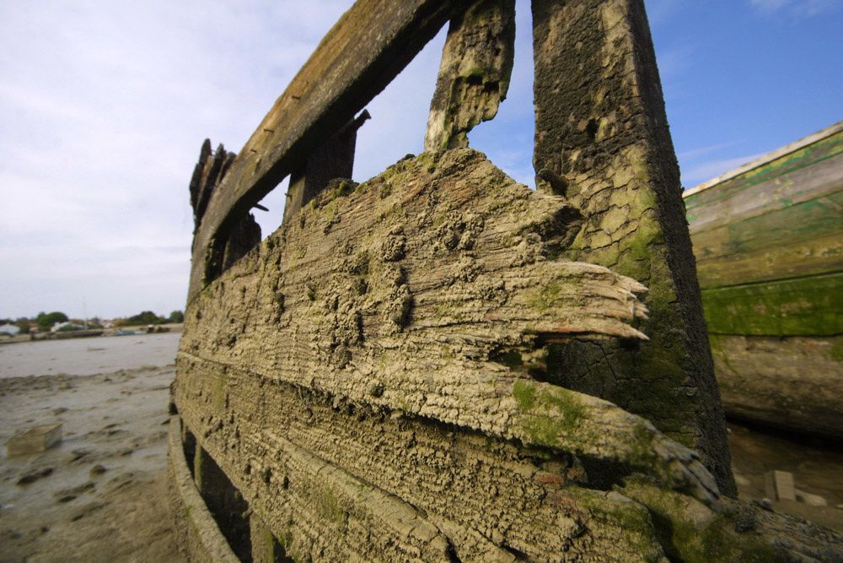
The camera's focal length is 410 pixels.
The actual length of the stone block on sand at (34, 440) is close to 0.4 m.
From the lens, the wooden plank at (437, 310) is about 0.7 m away.
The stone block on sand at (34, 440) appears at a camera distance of 2.6 m.
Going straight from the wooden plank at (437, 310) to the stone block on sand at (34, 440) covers 3.4 m.
